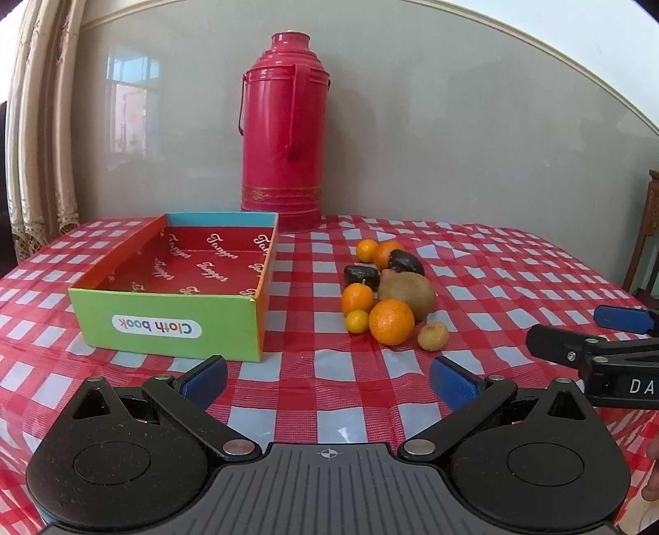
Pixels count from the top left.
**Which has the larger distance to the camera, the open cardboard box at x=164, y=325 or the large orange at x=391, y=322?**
The large orange.

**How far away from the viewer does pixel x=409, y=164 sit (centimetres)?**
Roughly 62.0 centimetres.

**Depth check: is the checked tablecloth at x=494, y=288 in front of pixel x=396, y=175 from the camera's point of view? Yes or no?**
Yes.

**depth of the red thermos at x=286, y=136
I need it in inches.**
Roughly 17.2 inches.

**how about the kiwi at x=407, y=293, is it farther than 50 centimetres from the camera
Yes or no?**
No.

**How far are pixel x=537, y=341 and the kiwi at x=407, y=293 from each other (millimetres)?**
Roughly 142 millimetres.

